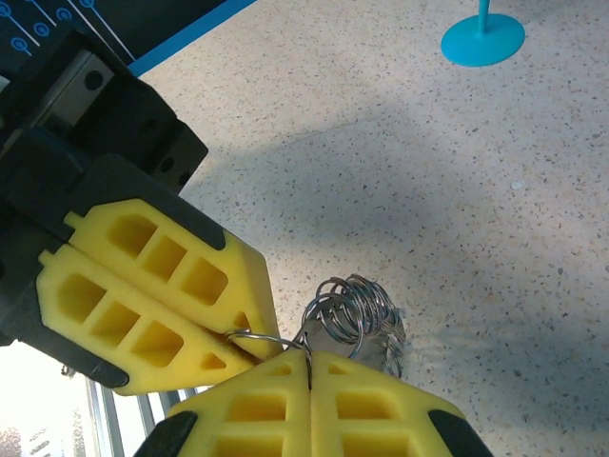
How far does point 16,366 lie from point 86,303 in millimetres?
345

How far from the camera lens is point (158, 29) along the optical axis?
0.570 metres

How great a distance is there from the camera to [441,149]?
0.318m

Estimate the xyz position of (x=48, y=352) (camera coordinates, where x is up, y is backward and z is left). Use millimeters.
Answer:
(-30, -93, 65)

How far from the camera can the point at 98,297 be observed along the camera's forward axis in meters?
0.100

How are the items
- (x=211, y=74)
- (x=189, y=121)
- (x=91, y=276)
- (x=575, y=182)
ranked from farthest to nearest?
(x=211, y=74) > (x=189, y=121) > (x=575, y=182) > (x=91, y=276)

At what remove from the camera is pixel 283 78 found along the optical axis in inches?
16.90

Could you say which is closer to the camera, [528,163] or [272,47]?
[528,163]

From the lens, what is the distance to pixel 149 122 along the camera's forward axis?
130mm

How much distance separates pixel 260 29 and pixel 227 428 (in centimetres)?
53.2

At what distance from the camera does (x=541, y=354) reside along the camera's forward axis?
0.737ft

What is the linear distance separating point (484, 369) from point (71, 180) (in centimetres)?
24.0

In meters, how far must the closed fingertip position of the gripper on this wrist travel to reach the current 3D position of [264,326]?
0.019

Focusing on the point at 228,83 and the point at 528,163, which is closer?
the point at 528,163

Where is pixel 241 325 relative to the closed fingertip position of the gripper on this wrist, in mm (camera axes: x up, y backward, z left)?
(9, -8, 19)

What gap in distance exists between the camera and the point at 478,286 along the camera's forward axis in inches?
10.06

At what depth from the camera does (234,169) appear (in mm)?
382

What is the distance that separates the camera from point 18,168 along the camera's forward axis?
0.095 metres

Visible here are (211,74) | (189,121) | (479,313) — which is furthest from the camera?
(211,74)

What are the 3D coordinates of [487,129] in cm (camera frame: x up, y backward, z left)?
(8.7, -31.3, -15.4)

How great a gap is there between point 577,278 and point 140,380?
26.1 centimetres

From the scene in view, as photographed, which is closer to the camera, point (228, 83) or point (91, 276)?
point (91, 276)

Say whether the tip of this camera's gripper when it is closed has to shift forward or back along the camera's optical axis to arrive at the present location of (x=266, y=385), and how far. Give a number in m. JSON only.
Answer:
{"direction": "back", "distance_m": 0.020}

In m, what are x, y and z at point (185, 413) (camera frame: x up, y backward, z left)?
(-0.031, -0.063, 0.021)

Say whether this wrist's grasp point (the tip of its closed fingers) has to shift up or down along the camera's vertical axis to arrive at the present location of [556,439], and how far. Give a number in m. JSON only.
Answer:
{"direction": "down", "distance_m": 0.080}

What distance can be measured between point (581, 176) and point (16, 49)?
2.219ft

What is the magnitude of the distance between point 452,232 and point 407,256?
0.038 m
